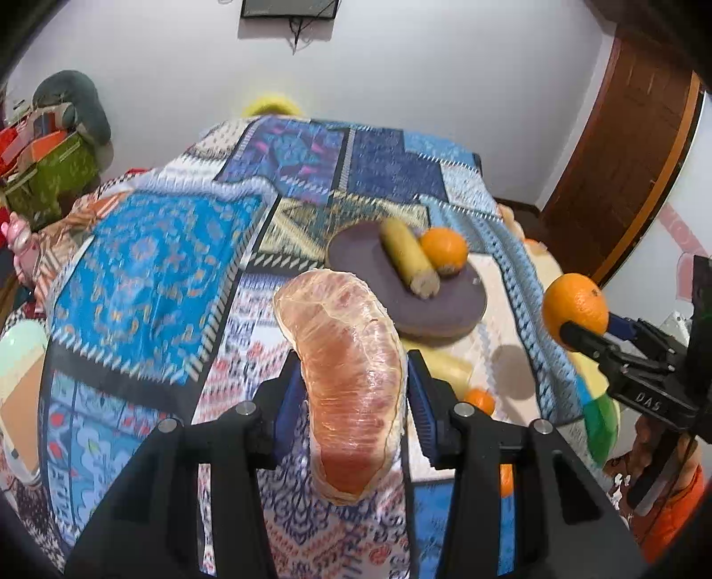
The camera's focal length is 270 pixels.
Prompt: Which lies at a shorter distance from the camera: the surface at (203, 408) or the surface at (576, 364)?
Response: The surface at (203, 408).

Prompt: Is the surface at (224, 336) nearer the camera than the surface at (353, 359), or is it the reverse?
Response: The surface at (353, 359).

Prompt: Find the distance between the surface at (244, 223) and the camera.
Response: ~11.5 in.

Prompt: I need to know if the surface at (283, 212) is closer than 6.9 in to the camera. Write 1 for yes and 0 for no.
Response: 0

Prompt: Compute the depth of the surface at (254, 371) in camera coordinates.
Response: ~8.4 in.

